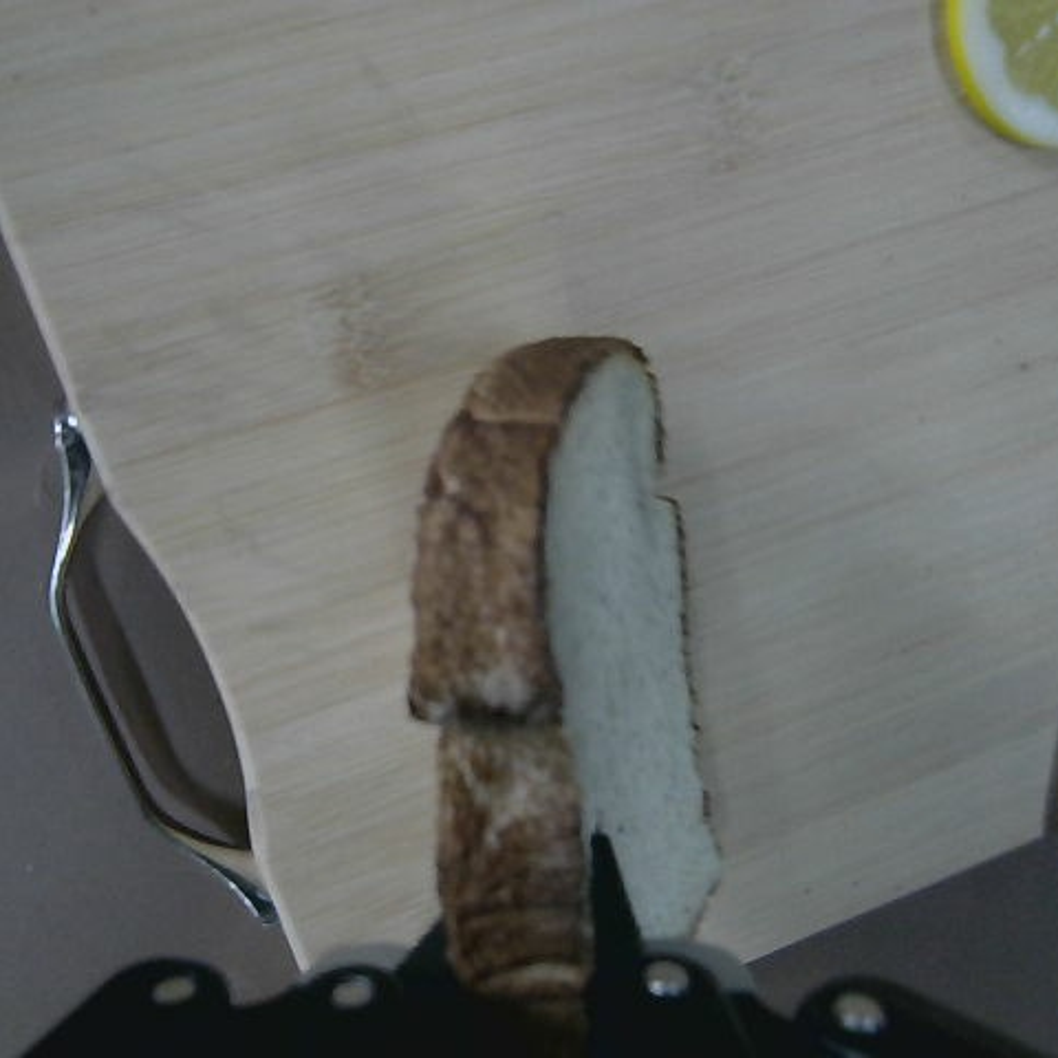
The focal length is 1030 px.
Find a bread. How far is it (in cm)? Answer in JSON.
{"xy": [547, 578], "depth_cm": 11.1}
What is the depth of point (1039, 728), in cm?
25.1
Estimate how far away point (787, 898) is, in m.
0.244
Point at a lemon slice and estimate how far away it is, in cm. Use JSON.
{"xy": [1056, 71], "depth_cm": 19.0}
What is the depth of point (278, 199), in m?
0.163
